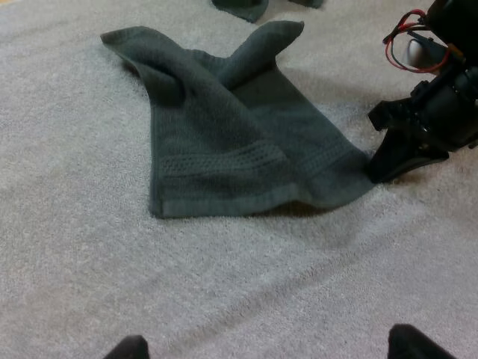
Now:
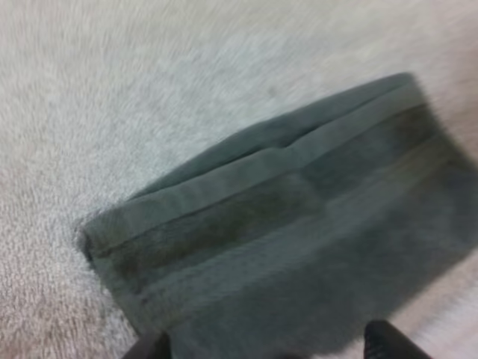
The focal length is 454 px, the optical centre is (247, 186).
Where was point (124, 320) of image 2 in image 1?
[161, 221]
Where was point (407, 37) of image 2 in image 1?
[349, 67]
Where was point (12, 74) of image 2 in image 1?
[102, 114]
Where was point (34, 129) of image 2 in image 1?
[114, 137]
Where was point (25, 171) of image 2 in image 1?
[109, 156]
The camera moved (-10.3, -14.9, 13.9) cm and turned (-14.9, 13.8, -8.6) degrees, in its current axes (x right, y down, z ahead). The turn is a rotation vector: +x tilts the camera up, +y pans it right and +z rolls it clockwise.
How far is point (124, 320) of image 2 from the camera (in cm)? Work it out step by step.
In image 1: (161, 221)
Lens distortion: small
Without the rotation = (161, 221) rotated by (14.9, -13.8, 8.6) degrees = (41, 76)
Parallax in y = 76 - 320 = -244 px
Pixels from centre = 76 - 186 = -110 px
Depth = (focal length · move down - pixels from centre · move ahead) / parallax = (454 · (-14.9) - (-110) · 13.9) / (-244) = (-6764.6 - (-1529)) / (-244) = -5235.6 / (-244) = 21.5 cm
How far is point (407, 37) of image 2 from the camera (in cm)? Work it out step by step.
In image 1: (349, 67)
Lens distortion: small
Without the rotation = (349, 67) rotated by (14.9, -13.8, 8.6) degrees = (270, -55)
Parallax in x = 270 - 407 = -137 px
Pixels from centre = 270 - 247 = 23 px
Depth = (focal length · move right - pixels from centre · move ahead) / parallax = (454 · (-10.3) - 23 · 13.9) / (-137) = (-4676.2 - 319.7) / (-137) = -4995.9 / (-137) = 36.5 cm
